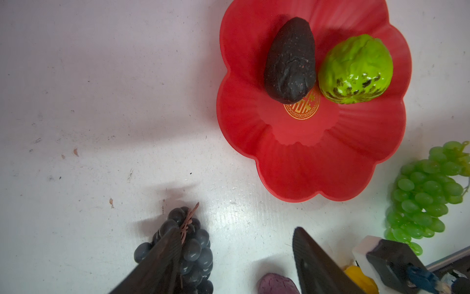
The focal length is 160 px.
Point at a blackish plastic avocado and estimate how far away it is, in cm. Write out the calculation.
Position in the image: (289, 70)
Opposite edges: (266, 62), (314, 59)
Span in the image = √((314 - 266)² + (62 - 59)²) = 48 px
Physical span ≈ 5.1 cm
Depth = focal length × physical span / span in the image = 160 × 5.1 / 48 = 17.0 cm
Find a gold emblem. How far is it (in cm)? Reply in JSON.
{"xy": [301, 110], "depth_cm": 23.4}
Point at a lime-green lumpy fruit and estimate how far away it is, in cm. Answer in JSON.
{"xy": [356, 69], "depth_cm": 17.4}
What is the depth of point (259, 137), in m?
0.204
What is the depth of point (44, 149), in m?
0.172
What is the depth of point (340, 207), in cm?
26.0
